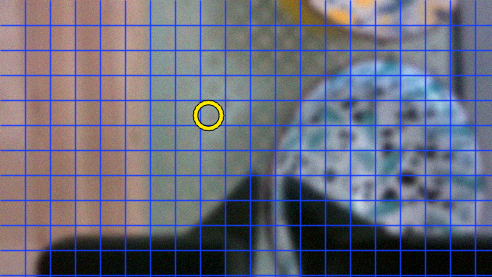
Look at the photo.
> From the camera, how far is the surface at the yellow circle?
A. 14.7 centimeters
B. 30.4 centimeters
A
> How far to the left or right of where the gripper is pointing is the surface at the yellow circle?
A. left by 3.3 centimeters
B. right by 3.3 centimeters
A
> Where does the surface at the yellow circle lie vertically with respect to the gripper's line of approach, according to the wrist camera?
up by 1.8 centimeters
